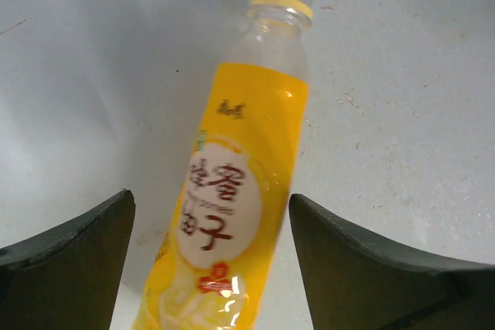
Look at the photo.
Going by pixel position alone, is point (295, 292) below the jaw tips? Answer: yes
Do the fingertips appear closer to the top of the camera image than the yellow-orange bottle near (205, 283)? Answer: yes
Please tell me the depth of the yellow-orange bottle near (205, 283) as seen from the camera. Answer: 12.5 centimetres
